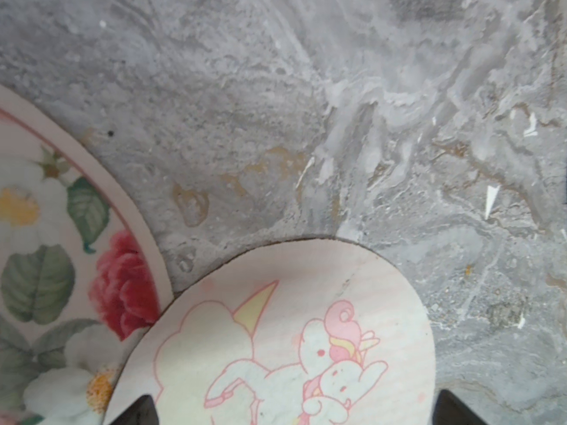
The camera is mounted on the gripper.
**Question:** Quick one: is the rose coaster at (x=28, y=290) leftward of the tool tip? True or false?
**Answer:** true

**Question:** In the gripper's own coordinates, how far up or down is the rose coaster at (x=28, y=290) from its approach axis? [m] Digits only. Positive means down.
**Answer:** -0.028

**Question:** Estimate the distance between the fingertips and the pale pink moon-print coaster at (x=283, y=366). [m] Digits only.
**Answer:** 0.047

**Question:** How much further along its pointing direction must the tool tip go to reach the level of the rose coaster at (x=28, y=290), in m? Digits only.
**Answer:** 0.019

